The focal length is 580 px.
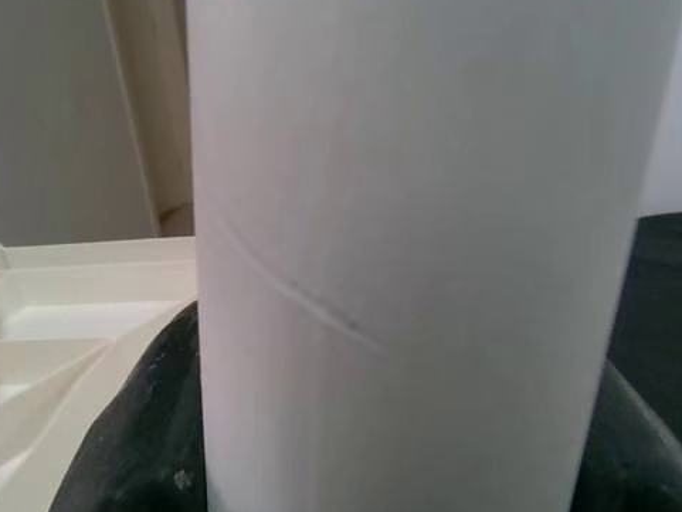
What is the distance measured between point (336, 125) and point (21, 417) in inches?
12.21

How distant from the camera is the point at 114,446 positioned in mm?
59

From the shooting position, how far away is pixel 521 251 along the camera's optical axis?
0.181 feet

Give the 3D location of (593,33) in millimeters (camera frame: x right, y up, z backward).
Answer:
(21, 19, -50)

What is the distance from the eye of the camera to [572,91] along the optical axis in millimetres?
51

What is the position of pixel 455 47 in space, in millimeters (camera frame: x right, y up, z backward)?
(9, 17, -48)

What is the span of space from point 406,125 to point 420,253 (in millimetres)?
12

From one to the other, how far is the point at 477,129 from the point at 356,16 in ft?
0.05

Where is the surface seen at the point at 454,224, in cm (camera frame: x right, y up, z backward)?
(1.0, 0.3, -5.3)

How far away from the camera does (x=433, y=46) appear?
4.8 centimetres

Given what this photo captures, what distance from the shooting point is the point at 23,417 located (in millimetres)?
293

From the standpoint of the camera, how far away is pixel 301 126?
2.01 inches

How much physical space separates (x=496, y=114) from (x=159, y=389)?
0.05 m

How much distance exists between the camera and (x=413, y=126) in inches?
1.96

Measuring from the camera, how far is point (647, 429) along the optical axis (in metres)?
0.07

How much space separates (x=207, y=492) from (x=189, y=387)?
1.1 cm

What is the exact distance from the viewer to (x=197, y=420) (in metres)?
0.06

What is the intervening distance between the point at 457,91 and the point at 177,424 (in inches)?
1.71
